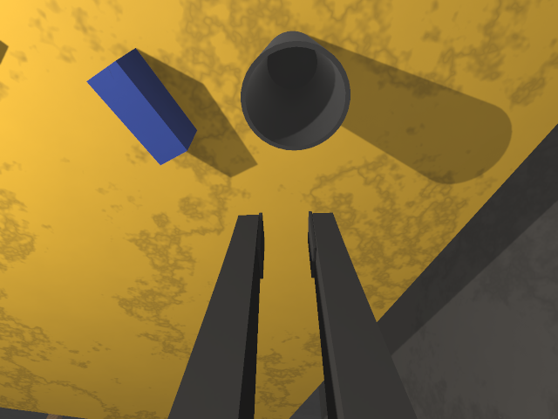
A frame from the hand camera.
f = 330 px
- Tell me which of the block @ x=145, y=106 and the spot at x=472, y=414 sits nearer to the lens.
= block @ x=145, y=106
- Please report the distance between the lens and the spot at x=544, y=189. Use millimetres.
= 466
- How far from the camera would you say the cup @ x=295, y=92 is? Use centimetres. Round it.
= 28
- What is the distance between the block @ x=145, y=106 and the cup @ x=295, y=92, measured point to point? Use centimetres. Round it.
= 12
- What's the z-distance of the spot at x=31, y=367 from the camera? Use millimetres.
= 592
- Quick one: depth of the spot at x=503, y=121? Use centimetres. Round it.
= 30
